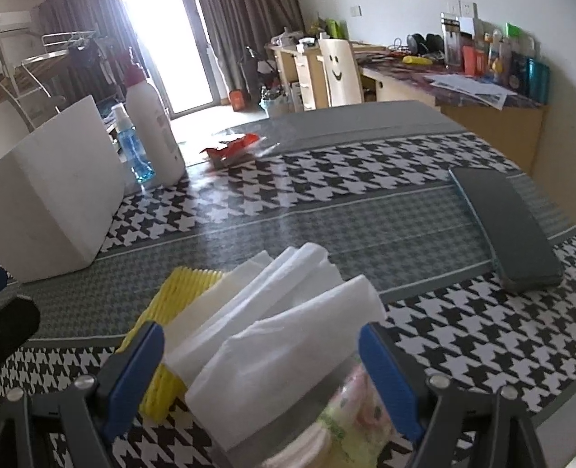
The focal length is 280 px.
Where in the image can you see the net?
(170, 297)

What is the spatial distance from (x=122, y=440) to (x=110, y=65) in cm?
381.3

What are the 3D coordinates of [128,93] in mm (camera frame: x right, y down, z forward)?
(-191, -178, 269)

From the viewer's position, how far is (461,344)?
14.4 centimetres

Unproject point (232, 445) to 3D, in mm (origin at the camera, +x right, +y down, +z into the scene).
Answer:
(-23, 96, 97)

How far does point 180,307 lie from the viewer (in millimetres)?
177

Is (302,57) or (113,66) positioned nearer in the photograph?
(302,57)

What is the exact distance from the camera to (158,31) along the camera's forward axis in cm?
265.6

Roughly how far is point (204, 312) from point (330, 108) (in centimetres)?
44.9

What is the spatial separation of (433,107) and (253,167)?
492 millimetres

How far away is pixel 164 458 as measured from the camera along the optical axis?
0.367 feet

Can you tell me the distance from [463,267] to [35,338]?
0.41 metres

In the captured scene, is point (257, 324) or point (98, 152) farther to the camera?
point (98, 152)

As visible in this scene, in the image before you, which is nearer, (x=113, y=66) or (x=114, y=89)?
(x=113, y=66)

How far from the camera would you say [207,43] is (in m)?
2.94

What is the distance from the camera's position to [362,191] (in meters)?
0.27

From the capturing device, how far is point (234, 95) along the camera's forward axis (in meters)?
3.01

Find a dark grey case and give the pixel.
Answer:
[508, 230]

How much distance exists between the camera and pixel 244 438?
100 mm
